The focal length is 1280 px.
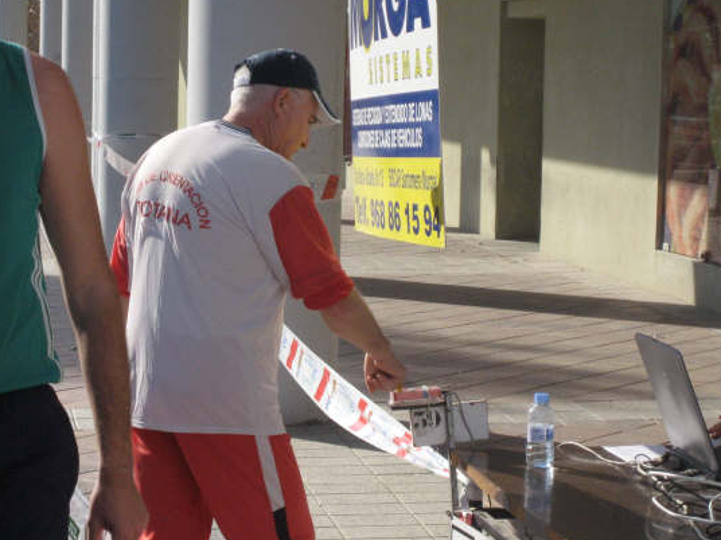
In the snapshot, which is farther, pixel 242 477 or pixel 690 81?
pixel 690 81

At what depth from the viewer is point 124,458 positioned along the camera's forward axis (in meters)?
2.24

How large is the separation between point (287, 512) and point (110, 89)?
6887 mm

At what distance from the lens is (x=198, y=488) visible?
333 cm

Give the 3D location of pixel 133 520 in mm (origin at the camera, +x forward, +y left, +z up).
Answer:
(2256, 399, -441)

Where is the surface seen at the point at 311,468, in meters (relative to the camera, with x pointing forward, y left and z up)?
(6.00, 0.23, -0.93)

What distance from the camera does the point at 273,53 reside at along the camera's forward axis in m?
3.51

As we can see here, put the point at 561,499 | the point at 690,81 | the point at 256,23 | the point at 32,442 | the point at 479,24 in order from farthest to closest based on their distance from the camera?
the point at 479,24 → the point at 690,81 → the point at 256,23 → the point at 561,499 → the point at 32,442

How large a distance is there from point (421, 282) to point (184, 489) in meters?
9.23

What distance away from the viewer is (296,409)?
22.3 feet

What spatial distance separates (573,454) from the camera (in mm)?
3482

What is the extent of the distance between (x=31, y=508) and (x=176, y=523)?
49.4 inches

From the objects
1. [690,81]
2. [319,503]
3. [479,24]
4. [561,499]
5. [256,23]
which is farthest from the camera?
[479,24]

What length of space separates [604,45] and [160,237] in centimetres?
1063

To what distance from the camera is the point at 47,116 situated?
82.7 inches

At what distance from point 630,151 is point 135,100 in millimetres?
5484

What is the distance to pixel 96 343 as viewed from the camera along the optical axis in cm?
224

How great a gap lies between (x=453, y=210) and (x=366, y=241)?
82.6 inches

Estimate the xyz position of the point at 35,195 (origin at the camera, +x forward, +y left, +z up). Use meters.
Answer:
(2.12, 0.54, 0.12)

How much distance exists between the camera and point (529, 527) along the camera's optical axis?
286cm

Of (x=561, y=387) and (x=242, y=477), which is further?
(x=561, y=387)

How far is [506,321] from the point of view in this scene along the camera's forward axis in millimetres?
10130

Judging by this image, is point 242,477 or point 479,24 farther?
point 479,24
